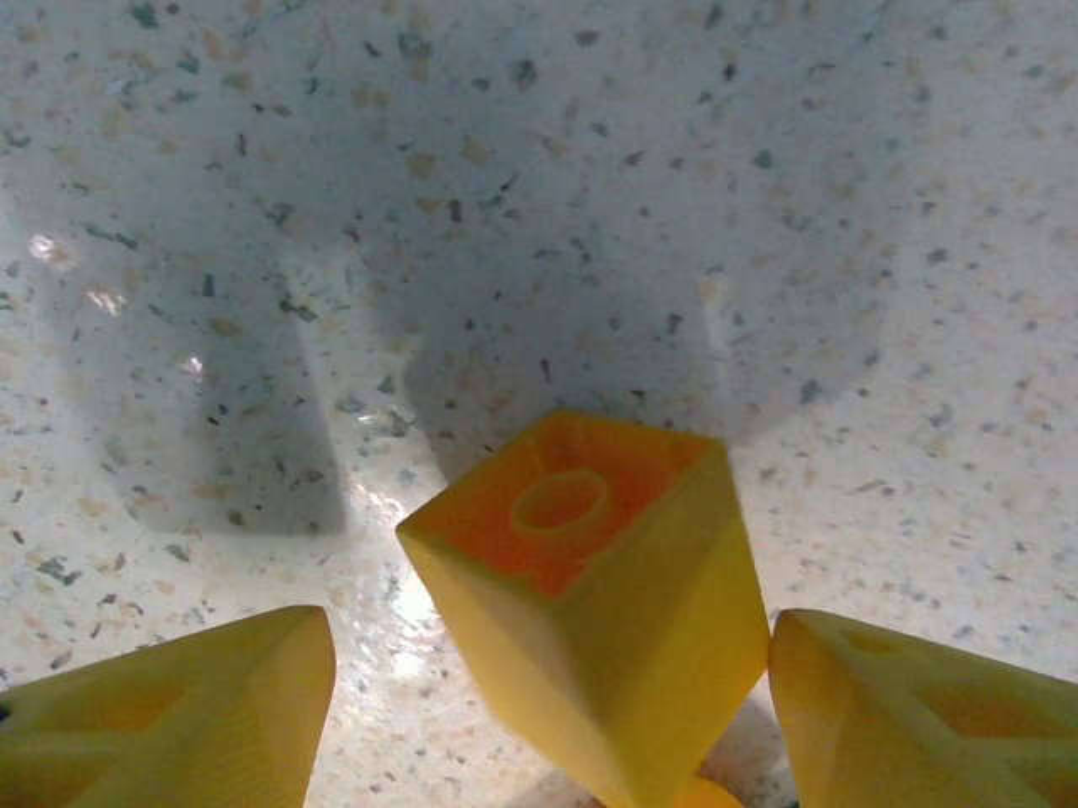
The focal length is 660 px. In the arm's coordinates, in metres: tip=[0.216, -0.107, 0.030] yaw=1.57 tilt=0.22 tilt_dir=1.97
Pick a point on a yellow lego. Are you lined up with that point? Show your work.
Yellow lego: pixel (590, 590)
Spot straight below the gripper: (547, 643)
Gap right in the picture ≈ 0.002 m
Gap up in the picture ≈ 0.021 m
Picture right, in the arm's axes = (cos(yaw), sin(yaw)) = (cos(1.57), sin(1.57)) = (0.001, 1.000)
Picture up, in the arm's axes = (-sin(yaw), cos(yaw)) = (-1.000, 0.001)
Move = gap right · picture right + gap up · picture up = 0.002 · (0.001, 1.000) + 0.021 · (-1.000, 0.001) = (-0.021, 0.002) m
New position = tip + move = (0.216, -0.107) + (-0.021, 0.002) = (0.195, -0.105) m
Distance to move = √((-0.021)² + 0.002²) = 0.021 m
Lined up (within 0.02 m)? 0.021 ≥ 0.02, so no
